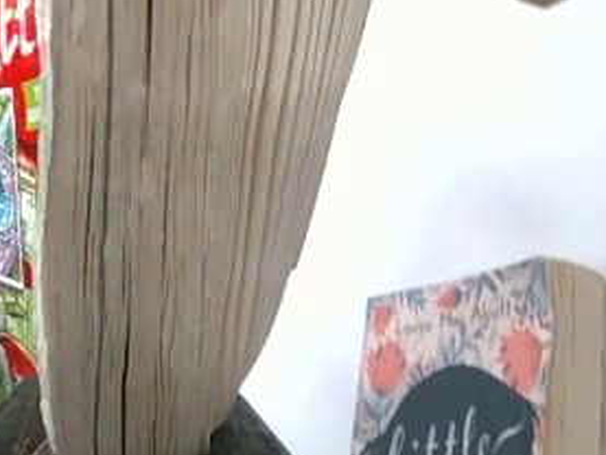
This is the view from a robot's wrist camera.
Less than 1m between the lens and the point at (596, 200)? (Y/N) Y
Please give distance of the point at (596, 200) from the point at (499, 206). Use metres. 0.056m
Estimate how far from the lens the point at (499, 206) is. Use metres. 0.510m
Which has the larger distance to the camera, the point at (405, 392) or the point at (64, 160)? the point at (405, 392)
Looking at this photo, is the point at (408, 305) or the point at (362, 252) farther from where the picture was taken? the point at (362, 252)
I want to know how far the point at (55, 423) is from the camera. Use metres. 0.102m
